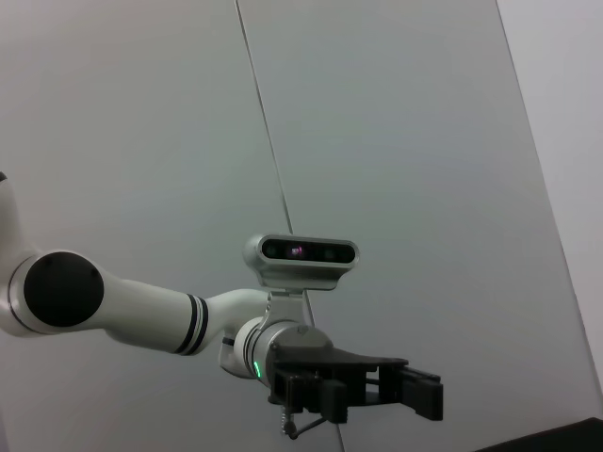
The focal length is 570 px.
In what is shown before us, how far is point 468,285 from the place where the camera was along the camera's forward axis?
2.660ft

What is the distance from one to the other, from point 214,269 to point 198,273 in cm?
2.1

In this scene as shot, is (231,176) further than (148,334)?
Yes

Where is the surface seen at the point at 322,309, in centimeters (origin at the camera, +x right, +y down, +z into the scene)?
(2.0, 11.0, 76.3)

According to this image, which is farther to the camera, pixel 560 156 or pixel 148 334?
pixel 560 156

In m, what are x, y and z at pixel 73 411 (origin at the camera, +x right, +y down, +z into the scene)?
(-0.280, 0.219, 0.687)

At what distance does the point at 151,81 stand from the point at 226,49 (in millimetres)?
110

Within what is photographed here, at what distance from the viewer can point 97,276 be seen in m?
0.47

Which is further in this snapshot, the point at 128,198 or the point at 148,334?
the point at 128,198

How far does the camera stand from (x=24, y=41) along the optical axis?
0.73 m

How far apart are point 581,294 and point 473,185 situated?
224mm

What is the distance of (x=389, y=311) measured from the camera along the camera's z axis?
30.81 inches

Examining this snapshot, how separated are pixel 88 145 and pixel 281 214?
0.26 metres

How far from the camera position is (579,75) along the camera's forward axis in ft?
2.48

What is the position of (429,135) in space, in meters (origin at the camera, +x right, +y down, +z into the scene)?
(0.174, -0.133, 0.822)

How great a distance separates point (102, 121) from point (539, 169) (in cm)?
62.0

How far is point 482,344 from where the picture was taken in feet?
2.65

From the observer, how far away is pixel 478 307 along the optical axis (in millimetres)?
810

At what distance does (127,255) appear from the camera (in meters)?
0.72

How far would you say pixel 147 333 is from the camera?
0.50m

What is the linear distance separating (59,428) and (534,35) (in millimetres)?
810
